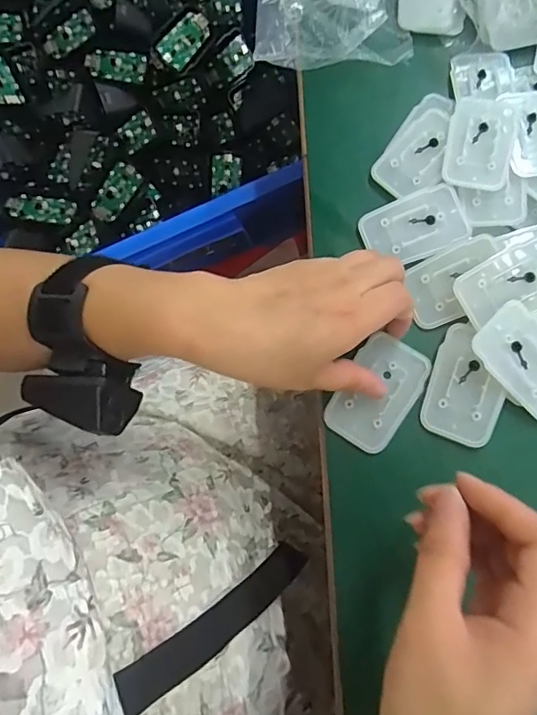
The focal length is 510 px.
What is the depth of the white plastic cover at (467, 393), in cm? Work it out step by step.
Opposite edges: (469, 323), (430, 432)
True size ≈ 7.1 cm
Size in pixels = √((469 - 430)² + (432 - 323)²) = 116 px
Depth = focal length · true size / size in pixels = 510 · 7.1 / 116 = 31.2 cm
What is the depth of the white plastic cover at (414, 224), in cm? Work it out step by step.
Opposite edges: (365, 247), (461, 205)
True size ≈ 7.0 cm
Size in pixels = √((461 - 365)² + (247 - 205)²) = 105 px
Depth = focal length · true size / size in pixels = 510 · 7.0 / 105 = 34.0 cm
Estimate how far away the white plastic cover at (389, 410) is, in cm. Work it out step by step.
Opposite edges: (406, 345), (346, 441)
True size ≈ 7.1 cm
Size in pixels = √((406 - 346)² + (441 - 345)²) = 113 px
Depth = focal length · true size / size in pixels = 510 · 7.1 / 113 = 32.0 cm
